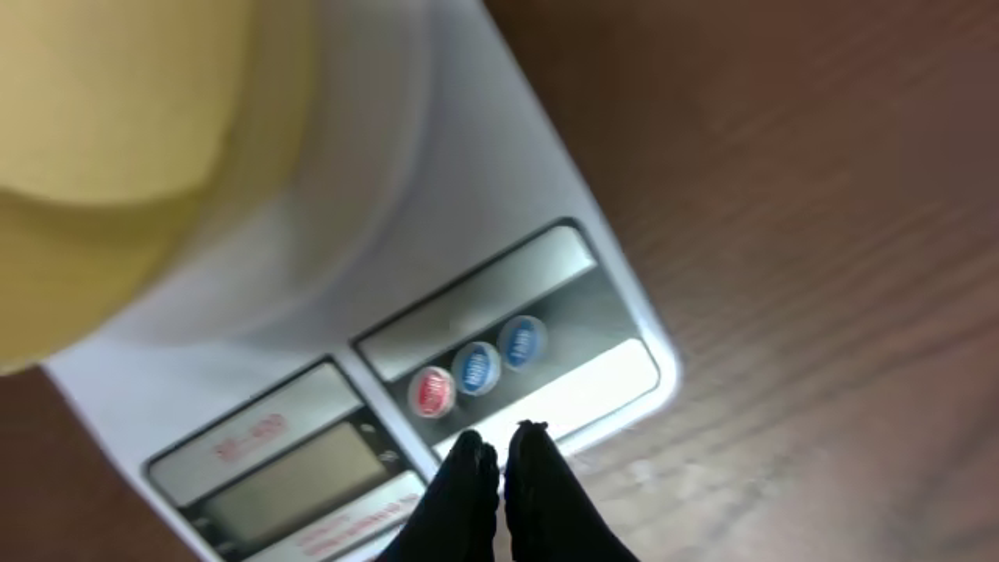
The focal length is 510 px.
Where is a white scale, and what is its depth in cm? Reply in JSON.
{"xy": [515, 186], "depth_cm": 12.5}
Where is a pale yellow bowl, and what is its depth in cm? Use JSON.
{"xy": [108, 141], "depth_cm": 10.1}
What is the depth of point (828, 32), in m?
0.138
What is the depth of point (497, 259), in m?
0.129
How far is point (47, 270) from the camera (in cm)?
8.9
